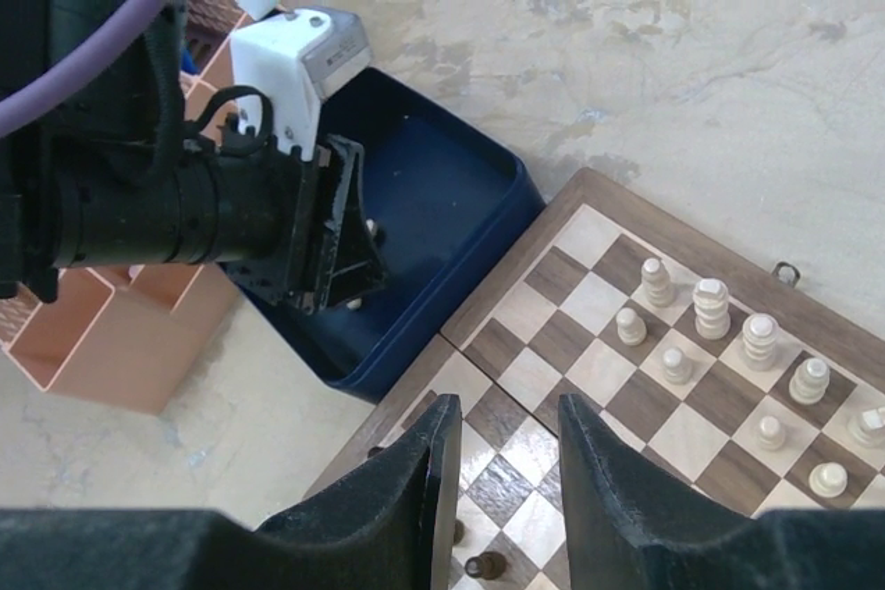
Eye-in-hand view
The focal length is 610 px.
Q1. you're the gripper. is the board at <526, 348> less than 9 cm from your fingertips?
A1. no

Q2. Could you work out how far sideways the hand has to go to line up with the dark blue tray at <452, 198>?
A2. 4.4 cm to the left

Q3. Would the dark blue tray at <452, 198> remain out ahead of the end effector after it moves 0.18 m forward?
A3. yes

